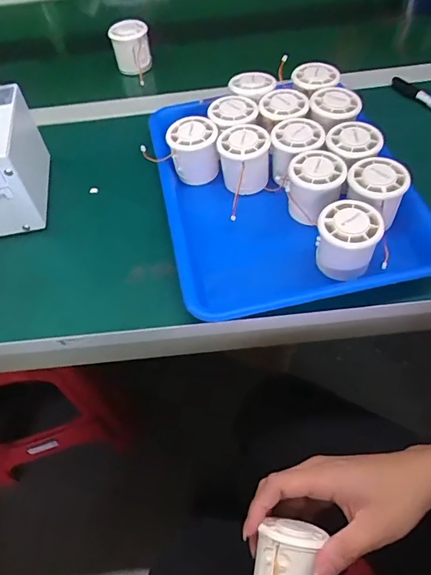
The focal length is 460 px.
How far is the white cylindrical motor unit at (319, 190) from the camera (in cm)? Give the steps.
Endpoints: (315, 150), (315, 225)
Physical size ≈ 7.8 cm
Size in the image = 225 − 150 = 75 px
Distance from the camera = focal length × physical size / size in the image = 460 × 7.8 / 75 = 47.8 cm
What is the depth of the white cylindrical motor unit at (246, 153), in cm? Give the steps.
Endpoints: (243, 124), (243, 196)
Physical size ≈ 8.0 cm
Size in the image = 196 − 124 = 72 px
Distance from the camera = focal length × physical size / size in the image = 460 × 8.0 / 72 = 51.1 cm
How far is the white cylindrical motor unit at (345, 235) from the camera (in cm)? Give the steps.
Endpoints: (349, 199), (349, 280)
Physical size ≈ 7.6 cm
Size in the image = 280 − 199 = 81 px
Distance from the camera = focal length × physical size / size in the image = 460 × 7.6 / 81 = 43.2 cm
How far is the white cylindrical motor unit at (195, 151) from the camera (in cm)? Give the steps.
Endpoints: (192, 116), (192, 186)
Physical size ≈ 8.1 cm
Size in the image = 186 − 116 = 70 px
Distance from the camera = focal length × physical size / size in the image = 460 × 8.1 / 70 = 53.2 cm
